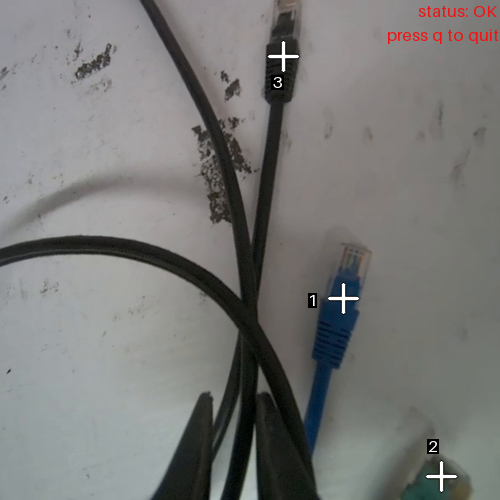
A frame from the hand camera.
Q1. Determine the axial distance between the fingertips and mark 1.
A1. 2.8 cm

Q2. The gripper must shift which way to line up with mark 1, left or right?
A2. Right

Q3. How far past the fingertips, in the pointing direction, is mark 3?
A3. 8.1 cm

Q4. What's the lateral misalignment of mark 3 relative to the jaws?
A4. 2.3 cm right

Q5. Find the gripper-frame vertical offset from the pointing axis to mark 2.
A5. 2.6 cm down

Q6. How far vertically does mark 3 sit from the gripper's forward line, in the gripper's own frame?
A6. 10.1 cm up

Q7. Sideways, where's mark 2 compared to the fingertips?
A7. 7.5 cm right

